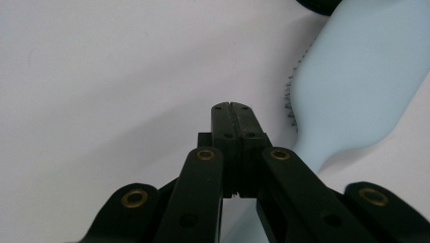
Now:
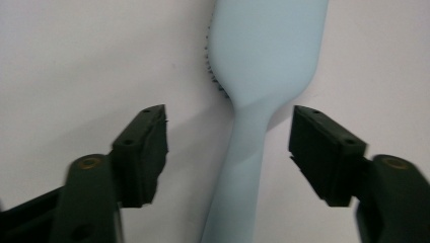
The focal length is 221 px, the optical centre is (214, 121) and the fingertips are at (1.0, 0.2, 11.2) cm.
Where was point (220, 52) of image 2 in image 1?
[303, 85]
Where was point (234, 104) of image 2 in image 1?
[300, 133]
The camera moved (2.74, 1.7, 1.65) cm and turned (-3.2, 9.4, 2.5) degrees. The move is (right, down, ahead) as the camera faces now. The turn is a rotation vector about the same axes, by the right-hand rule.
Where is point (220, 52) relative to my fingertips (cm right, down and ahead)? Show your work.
Match in image 1: (303, 85)
Lens distortion: small
With the camera's turn undone = (303, 85) rotated by (3.2, -9.4, -2.5) degrees = (262, 71)
Parallax in x = 262 − 220 = 42 px
Pixels from centre = 262 − 214 = 48 px
Depth = (focal length × move right − pixels from centre × move ahead) / parallax = (221 × 2.74 − 48 × 1.65) / 42 = (605.54 − 79.2) / 42 = 526.34 / 42 = 12.5 cm
Right of the camera = (x − centre x) × depth / focal length = (220 − 214) × 12.5 / 221 = 0.3 cm
Down from the camera = (y − centre y) × depth / focal length = (52 − 121) × 12.5 / 221 = -3.9 cm
From the fingertips = (right, down, depth) − fingertips = (0.3, -3.9, 12.5) − (1.0, 0.2, 11.2) = (-0.7, -4.1, 1.3) cm
Would closing now pinch that exact spot? no
